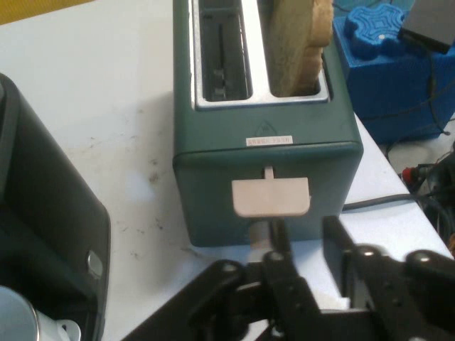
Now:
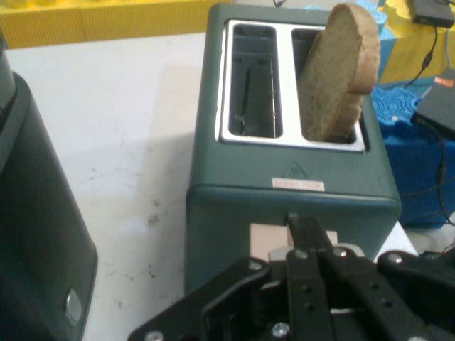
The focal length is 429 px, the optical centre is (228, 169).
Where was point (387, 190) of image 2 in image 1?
[349, 134]
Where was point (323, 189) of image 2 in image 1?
[291, 142]
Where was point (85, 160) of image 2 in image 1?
[82, 130]
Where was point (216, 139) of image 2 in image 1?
[192, 108]
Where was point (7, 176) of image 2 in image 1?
[14, 171]
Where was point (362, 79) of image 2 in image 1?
[318, 34]
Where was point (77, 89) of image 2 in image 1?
[62, 60]
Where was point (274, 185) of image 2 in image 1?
[247, 145]
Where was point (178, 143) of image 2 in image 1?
[167, 101]
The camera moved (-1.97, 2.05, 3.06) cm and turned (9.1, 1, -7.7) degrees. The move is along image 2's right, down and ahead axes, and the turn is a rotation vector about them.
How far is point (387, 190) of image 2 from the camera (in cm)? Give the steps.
Match in image 1: (349, 134)
Lens distortion: small
Without the rotation = (349, 134) rotated by (-9.1, -1, 7.7) degrees = (340, 218)
Disparity in x = 340 - 387 = -47 px
Pixels from centre = 340 - 228 = 112 px
Depth = (focal length * move right - pixels from centre * move ahead) / disparity = (429 * (-1.97) - 112 * 3.06) / (-47) = (-845.13 - 342.72) / (-47) = -1187.85 / (-47) = 25.3 cm
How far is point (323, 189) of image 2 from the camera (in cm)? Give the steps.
Match in image 1: (291, 142)
Lens distortion: small
Without the rotation = (291, 142) rotated by (-9.1, -1, 7.7) degrees = (282, 218)
Disparity in x = 282 - 323 = -41 px
Pixels from centre = 282 - 228 = 54 px
Depth = (focal length * move right - pixels from centre * move ahead) / disparity = (429 * (-1.97) - 54 * 3.06) / (-41) = (-845.13 - 165.24) / (-41) = -1010.37 / (-41) = 24.6 cm
